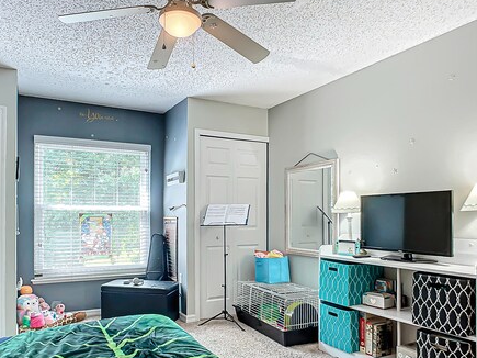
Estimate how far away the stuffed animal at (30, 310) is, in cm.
396.9
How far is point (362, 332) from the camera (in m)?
3.215
